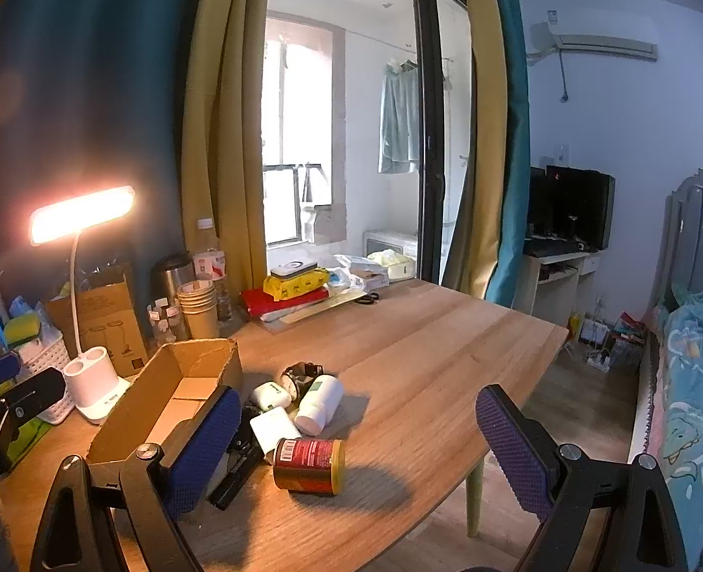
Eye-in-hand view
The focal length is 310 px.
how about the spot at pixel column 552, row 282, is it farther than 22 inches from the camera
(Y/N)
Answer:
Y.
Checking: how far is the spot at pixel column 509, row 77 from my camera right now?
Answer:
92.9 centimeters.
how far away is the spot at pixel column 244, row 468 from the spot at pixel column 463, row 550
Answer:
84.1 centimeters.
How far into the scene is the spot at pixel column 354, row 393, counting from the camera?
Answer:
41.3 centimeters.
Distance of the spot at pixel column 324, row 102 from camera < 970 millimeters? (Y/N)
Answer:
N.
